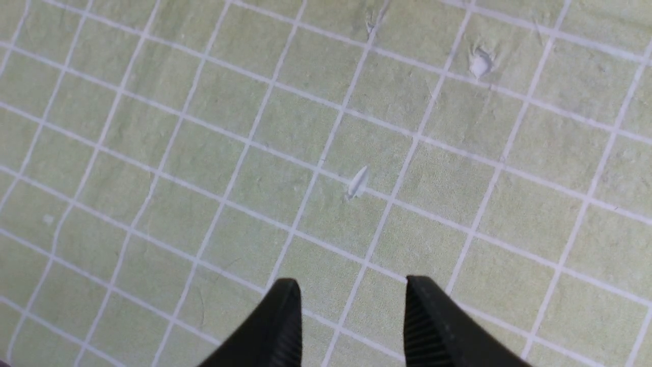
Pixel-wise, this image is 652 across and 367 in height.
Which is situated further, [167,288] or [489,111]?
[167,288]

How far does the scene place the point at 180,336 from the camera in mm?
283

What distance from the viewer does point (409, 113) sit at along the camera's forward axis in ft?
0.889

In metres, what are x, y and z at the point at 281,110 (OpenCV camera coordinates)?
(-0.034, -0.051, 0.286)

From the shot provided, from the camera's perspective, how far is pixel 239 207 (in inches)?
11.20

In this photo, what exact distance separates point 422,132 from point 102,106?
0.210 meters

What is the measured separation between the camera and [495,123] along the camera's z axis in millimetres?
261

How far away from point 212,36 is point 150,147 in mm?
81

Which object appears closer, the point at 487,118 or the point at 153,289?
the point at 487,118

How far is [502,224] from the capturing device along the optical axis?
0.256 m

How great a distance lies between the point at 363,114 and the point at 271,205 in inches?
3.09

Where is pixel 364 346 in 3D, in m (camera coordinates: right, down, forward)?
(0.016, 0.088, 0.263)

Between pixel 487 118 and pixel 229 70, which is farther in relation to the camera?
pixel 229 70

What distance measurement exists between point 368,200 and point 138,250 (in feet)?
0.487

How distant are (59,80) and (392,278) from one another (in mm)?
260

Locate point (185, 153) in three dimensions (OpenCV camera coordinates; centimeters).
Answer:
(-9.5, -2.5, 29.4)

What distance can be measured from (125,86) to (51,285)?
13.9 centimetres

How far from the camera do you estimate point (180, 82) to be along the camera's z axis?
0.299 meters

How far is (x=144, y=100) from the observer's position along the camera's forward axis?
30.2cm

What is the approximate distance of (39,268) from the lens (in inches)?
12.02

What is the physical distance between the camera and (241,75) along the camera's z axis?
0.959 feet
